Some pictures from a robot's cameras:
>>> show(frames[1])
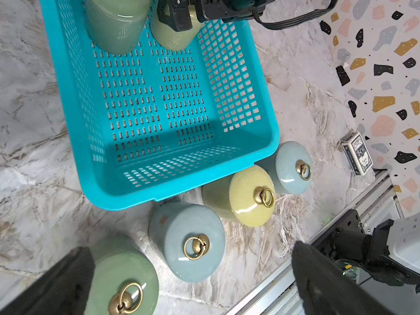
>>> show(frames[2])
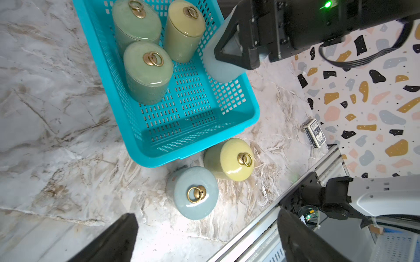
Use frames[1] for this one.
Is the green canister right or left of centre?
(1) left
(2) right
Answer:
1
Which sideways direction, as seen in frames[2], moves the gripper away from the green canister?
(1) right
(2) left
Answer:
1
